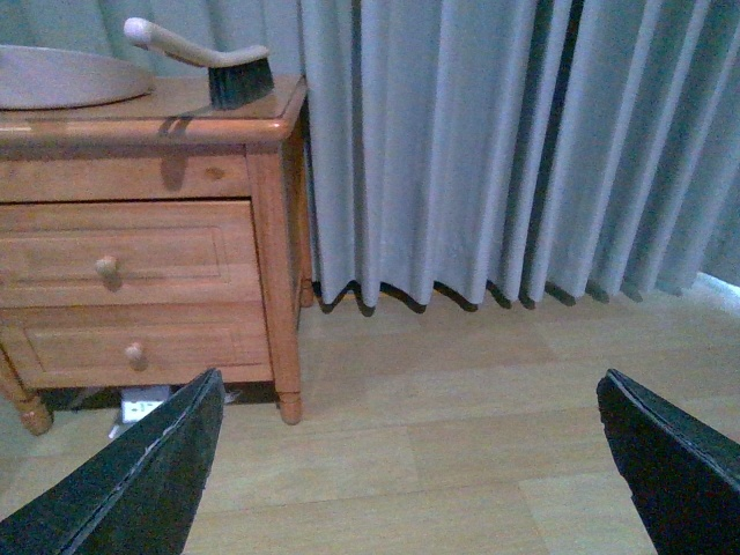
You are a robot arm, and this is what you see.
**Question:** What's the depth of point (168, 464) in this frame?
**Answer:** Somewhere near 7.8 centimetres.

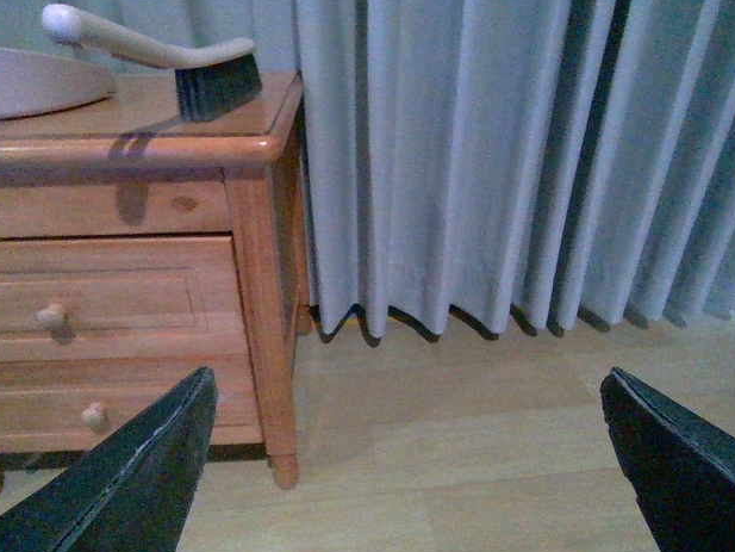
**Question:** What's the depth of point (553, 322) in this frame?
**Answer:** Somewhere near 100.7 centimetres.

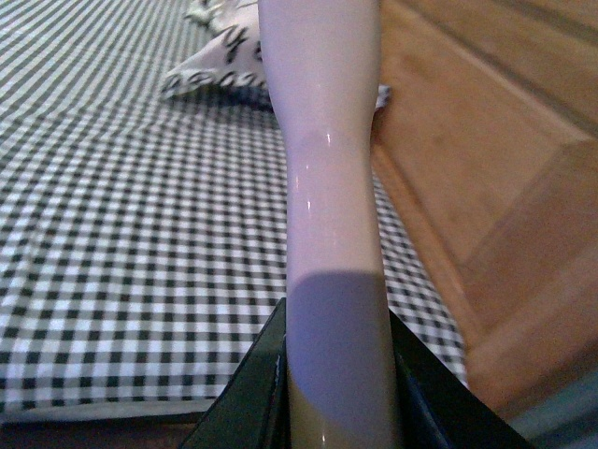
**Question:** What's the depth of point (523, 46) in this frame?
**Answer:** Somewhere near 42.8 centimetres.

